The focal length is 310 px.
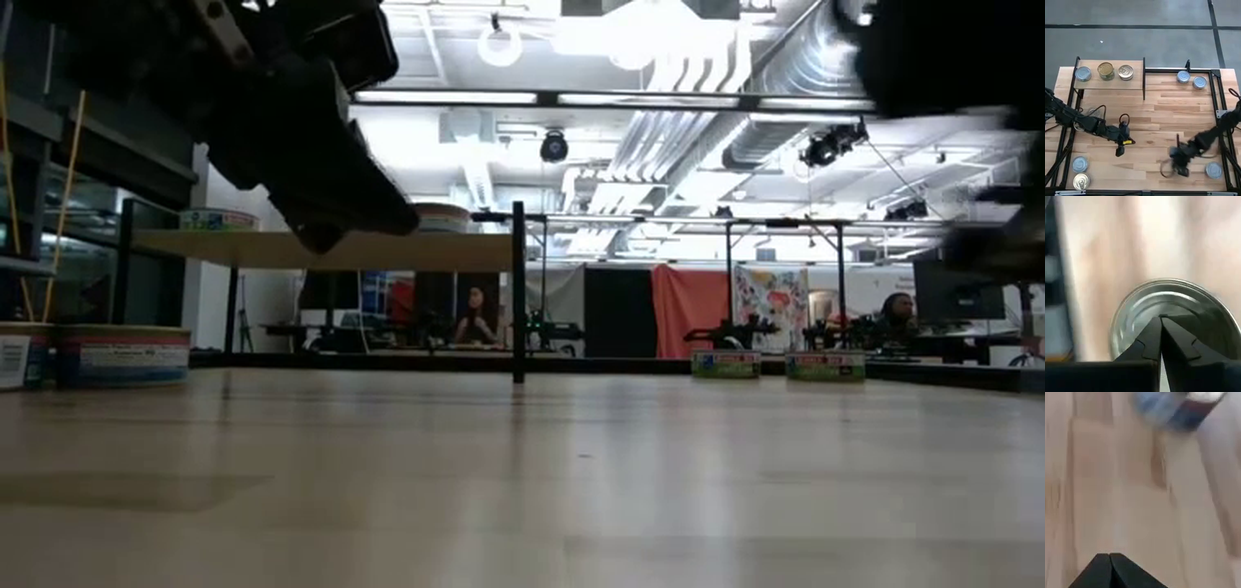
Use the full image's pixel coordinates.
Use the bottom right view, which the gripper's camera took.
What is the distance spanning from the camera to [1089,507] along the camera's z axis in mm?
227

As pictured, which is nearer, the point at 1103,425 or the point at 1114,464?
the point at 1114,464

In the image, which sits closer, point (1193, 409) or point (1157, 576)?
point (1157, 576)

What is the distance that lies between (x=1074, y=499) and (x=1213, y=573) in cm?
11.7

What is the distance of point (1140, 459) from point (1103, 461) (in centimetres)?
3.7

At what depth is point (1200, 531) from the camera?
0.850ft

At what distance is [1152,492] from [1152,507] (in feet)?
0.05

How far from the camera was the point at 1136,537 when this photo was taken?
229mm

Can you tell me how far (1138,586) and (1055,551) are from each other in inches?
5.12

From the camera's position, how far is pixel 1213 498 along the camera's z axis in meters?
0.29

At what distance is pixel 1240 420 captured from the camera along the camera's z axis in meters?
0.39

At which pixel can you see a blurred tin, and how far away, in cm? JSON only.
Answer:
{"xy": [1182, 392], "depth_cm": 31.3}

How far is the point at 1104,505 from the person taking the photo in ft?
0.76

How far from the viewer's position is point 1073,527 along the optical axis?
21.0cm

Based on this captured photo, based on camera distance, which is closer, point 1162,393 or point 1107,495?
point 1107,495

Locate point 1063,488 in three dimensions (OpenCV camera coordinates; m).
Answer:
(-0.059, -0.001, 0.227)

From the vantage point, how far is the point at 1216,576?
0.24 metres

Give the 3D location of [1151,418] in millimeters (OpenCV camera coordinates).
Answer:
(7, -71, 325)
